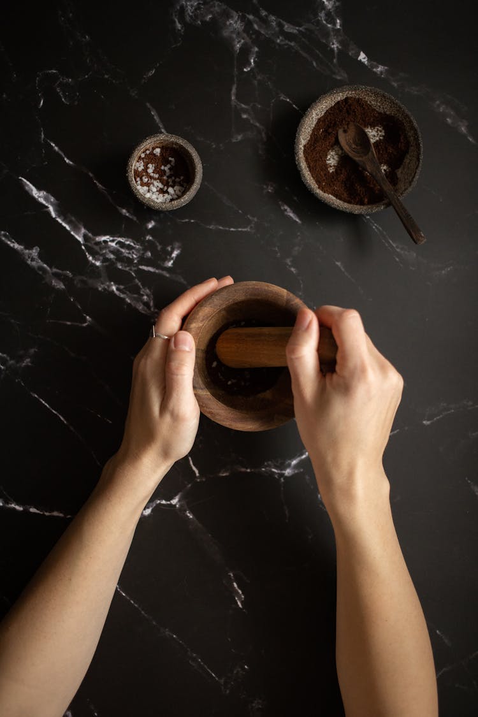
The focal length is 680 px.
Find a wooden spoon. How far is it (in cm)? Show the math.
Location: (371, 165)
Edge pixels: (345, 127), (422, 242)
Span in pixels = √((422 − 345)² + (242 − 127)²) = 138 px
Physical span ≈ 11.5 cm
Distance from the camera = focal length × physical span / span in pixels = 680 × 11.5 / 138 = 56.7 cm
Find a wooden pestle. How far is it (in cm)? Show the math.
Location: (267, 348)
Edge pixels: (216, 346), (336, 348)
Span in pixels = √((336 − 216)² + (348 − 346)²) = 120 px
Physical span ≈ 9.0 cm
Distance from the camera = focal length × physical span / span in pixels = 680 × 9.0 / 120 = 51.0 cm
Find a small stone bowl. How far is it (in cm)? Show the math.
Location: (380, 106)
Edge pixels: (303, 118), (419, 169)
Span in pixels = √((419 − 303)² + (169 − 118)²) = 127 px
Physical span ≈ 10.6 cm
Distance from the camera = focal length × physical span / span in pixels = 680 × 10.6 / 127 = 56.8 cm
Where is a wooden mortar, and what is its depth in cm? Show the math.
Location: (246, 354)
Edge pixels: (246, 430), (248, 281)
Span in pixels = √((248 − 246)² + (430 − 281)²) = 149 px
Physical span ≈ 11.5 cm
Distance from the camera = focal length × physical span / span in pixels = 680 × 11.5 / 149 = 52.5 cm
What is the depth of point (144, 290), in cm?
58.6
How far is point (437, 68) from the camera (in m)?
0.602
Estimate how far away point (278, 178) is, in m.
0.593
